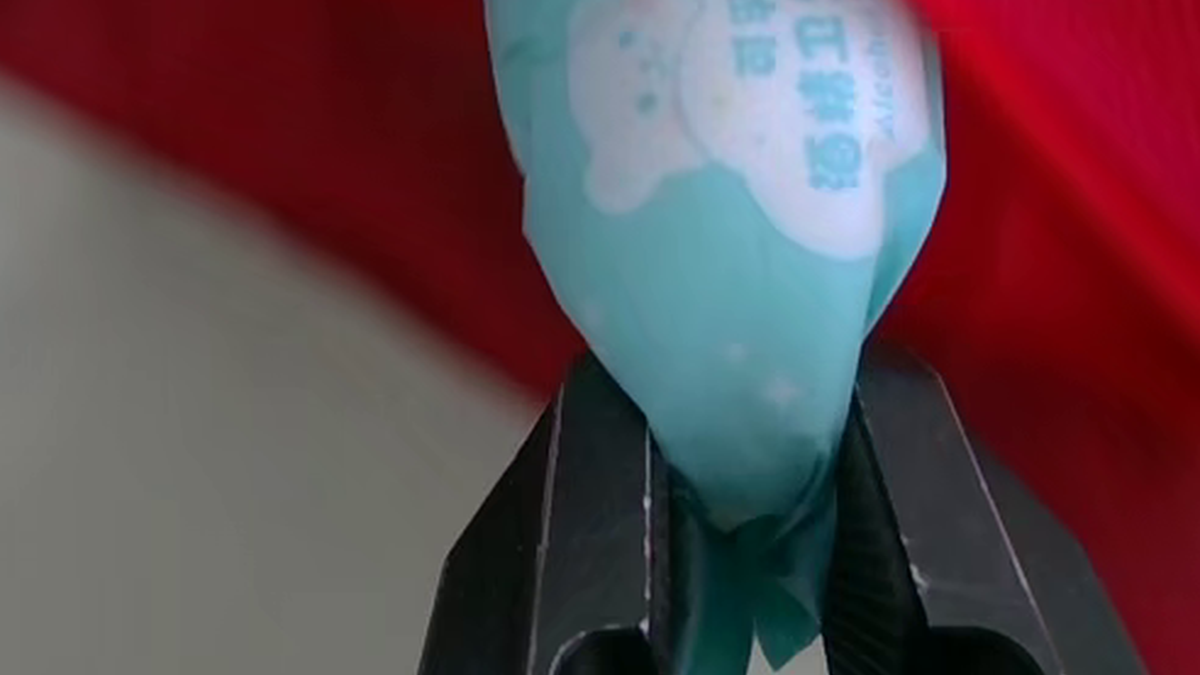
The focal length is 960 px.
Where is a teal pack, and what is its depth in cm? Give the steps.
Position in the image: (720, 84)
Edge pixels: (554, 288), (932, 214)
Span in the image = sqrt((932 - 554)^2 + (288 - 214)^2) = 385 px
Physical span ≈ 3.0 cm
Distance from the camera = focal length * physical span / span in the image = 960 * 3.0 / 385 = 7.5 cm
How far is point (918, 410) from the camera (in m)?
0.069
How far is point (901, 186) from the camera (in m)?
0.073
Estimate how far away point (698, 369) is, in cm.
6.9
